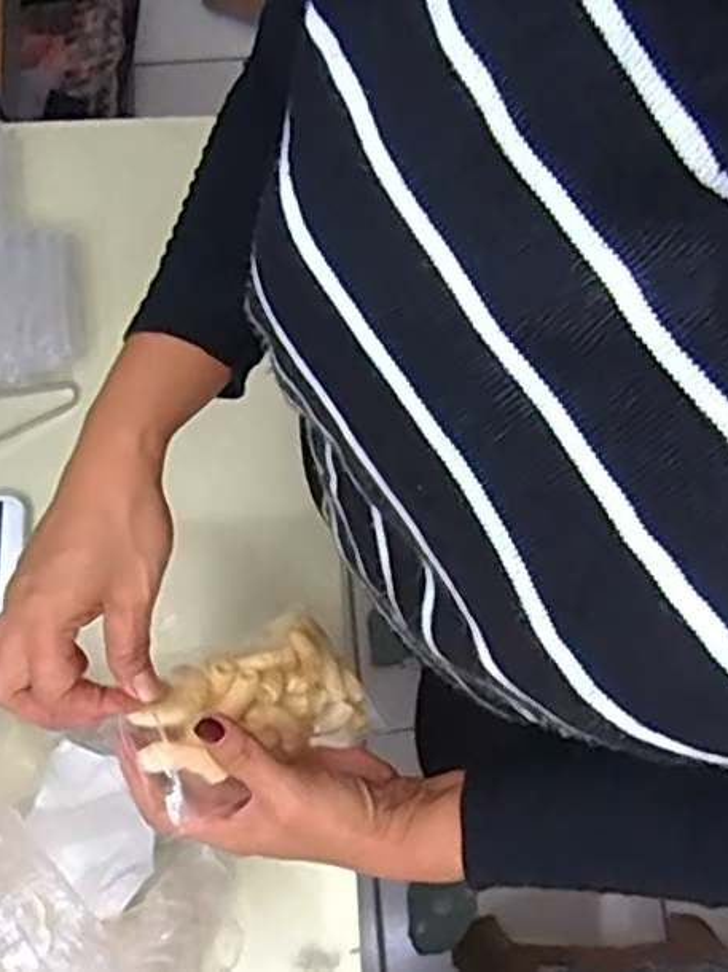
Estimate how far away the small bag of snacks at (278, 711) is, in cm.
46.8
